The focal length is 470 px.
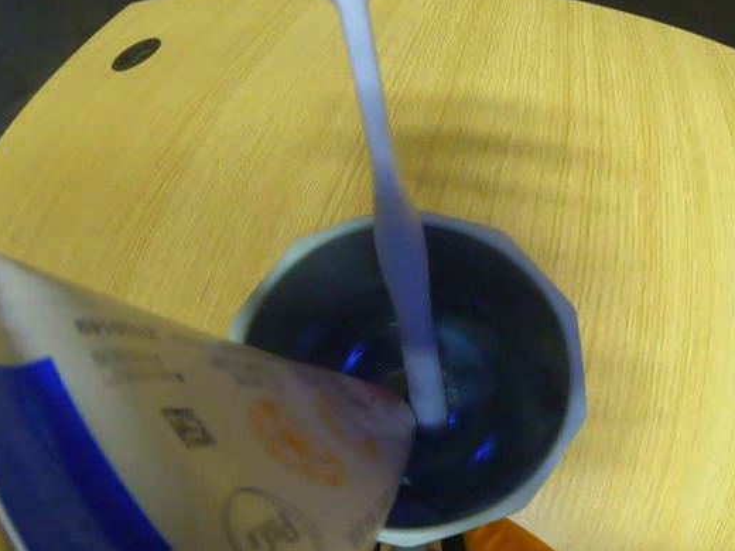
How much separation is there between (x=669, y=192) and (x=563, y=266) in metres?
0.103

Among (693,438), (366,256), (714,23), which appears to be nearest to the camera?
(366,256)

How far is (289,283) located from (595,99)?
0.952 ft

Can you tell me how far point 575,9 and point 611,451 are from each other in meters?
0.408

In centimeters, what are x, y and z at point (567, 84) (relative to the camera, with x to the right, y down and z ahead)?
(14.4, -16.5, 28.6)

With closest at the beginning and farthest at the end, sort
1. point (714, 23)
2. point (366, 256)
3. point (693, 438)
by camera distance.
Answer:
point (366, 256)
point (693, 438)
point (714, 23)

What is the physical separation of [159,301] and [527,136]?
0.273 m

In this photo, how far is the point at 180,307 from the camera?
0.902 ft

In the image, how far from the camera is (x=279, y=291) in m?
0.108

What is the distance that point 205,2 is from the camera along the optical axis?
0.416 meters

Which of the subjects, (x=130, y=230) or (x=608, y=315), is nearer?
(x=608, y=315)

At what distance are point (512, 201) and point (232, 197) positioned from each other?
18.4 cm

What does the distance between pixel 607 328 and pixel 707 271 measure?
0.281ft

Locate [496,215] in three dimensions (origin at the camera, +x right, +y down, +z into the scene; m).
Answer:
(0.075, -0.041, 0.257)

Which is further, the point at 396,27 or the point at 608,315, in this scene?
the point at 396,27

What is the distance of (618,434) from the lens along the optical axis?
0.198 m

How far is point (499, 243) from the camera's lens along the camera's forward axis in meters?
0.101

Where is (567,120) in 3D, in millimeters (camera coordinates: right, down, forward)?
(135, -124, 274)

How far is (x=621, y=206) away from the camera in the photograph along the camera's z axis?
24.7cm

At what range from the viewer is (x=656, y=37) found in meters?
0.292

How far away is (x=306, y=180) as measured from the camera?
289mm

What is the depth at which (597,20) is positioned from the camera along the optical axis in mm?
307

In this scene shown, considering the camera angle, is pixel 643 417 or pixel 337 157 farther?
pixel 337 157
